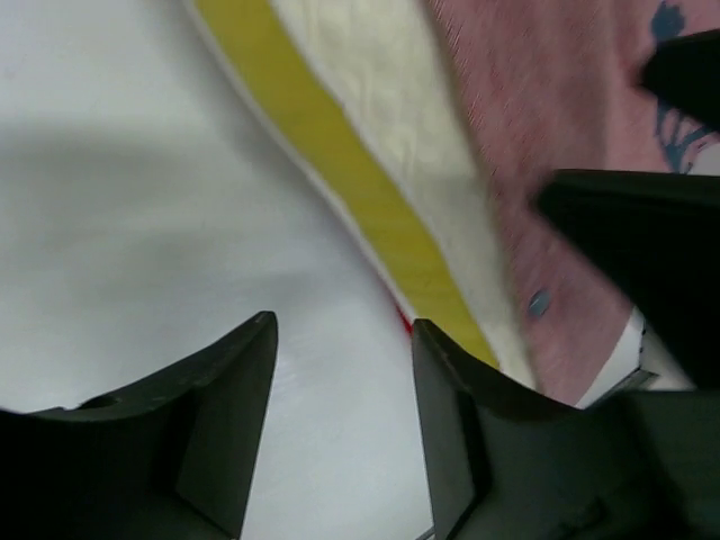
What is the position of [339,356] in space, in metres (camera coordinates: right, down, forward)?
(-0.011, 0.050, 0.257)

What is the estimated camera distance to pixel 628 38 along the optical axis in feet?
0.695

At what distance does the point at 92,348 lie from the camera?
6.84 inches

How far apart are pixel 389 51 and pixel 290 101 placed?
0.119 feet

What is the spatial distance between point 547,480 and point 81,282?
178 mm

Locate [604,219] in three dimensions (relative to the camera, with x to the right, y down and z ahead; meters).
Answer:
(0.052, -0.011, 0.092)

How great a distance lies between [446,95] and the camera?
14.0 centimetres

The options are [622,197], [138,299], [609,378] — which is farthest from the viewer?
[609,378]

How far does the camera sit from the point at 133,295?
0.596ft

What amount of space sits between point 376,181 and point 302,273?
92 millimetres

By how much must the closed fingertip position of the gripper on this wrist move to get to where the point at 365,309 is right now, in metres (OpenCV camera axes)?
(0.010, 0.007, 0.116)

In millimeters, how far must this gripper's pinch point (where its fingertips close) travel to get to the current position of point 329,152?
59

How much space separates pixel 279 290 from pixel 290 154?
0.226 ft

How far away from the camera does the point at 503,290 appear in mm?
185

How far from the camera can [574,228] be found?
99 millimetres

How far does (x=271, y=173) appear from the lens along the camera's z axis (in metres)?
0.215

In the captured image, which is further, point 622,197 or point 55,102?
point 55,102

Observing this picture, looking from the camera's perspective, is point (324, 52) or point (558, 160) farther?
point (558, 160)

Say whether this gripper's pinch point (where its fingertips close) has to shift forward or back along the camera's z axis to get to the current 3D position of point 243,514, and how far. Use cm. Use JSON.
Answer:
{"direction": "back", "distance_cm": 4.0}

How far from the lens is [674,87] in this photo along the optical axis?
0.125 metres

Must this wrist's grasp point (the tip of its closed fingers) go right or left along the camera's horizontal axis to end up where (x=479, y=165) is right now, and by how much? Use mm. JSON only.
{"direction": "right", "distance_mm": 49}

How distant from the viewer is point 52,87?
0.155m

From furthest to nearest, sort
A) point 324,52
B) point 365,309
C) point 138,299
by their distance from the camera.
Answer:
1. point 365,309
2. point 138,299
3. point 324,52

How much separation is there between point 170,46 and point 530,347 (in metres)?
0.201

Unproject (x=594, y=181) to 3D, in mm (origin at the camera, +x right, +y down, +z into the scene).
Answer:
(48, -18, 90)

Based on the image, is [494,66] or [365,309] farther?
[365,309]
